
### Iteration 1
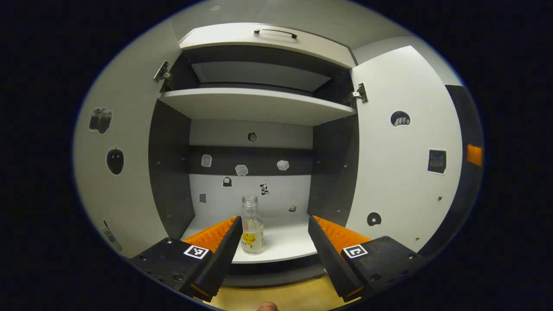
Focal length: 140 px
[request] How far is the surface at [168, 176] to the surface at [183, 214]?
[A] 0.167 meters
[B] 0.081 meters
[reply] [A] 0.167 meters

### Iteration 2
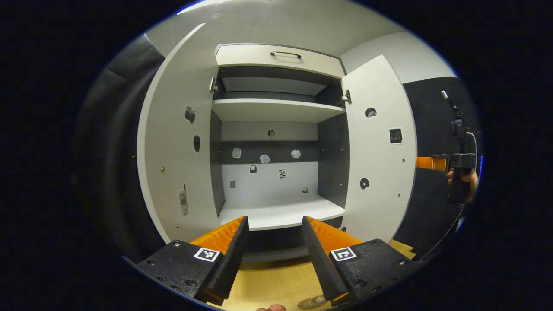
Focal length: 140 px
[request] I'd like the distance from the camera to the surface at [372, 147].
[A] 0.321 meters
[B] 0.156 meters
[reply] [A] 0.321 meters
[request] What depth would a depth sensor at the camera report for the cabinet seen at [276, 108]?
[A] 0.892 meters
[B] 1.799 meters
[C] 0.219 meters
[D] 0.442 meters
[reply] [D] 0.442 meters
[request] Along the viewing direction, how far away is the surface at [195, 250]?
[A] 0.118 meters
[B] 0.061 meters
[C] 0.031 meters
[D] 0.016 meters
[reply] [B] 0.061 meters
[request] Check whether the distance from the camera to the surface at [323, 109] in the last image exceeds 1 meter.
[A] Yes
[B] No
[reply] [B] No
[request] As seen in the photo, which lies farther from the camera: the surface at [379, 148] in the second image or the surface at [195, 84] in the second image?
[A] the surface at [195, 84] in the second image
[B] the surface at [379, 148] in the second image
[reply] [B] the surface at [379, 148] in the second image
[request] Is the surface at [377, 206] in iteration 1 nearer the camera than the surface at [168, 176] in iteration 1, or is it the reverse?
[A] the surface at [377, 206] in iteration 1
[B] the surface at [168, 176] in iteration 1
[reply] [A] the surface at [377, 206] in iteration 1
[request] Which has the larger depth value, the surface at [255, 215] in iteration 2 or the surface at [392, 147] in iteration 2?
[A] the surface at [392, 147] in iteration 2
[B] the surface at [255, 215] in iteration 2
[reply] [B] the surface at [255, 215] in iteration 2
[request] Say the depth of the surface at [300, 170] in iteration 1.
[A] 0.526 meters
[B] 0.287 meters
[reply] [A] 0.526 meters
